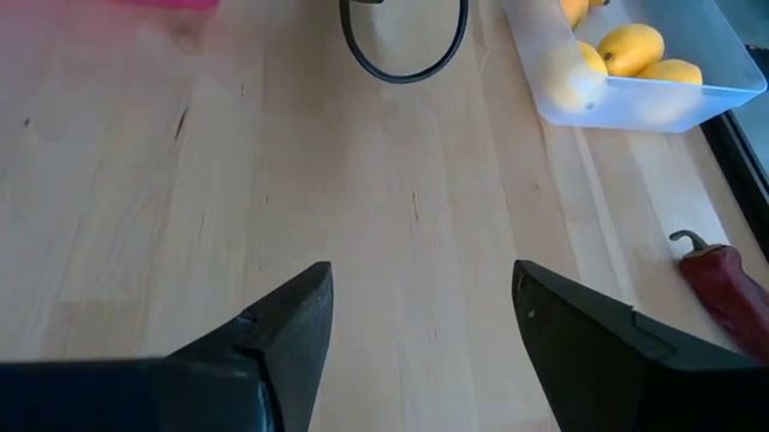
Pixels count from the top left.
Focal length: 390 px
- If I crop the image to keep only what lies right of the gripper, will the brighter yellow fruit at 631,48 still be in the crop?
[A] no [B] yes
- B
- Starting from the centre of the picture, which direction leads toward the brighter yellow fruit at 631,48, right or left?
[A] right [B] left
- A
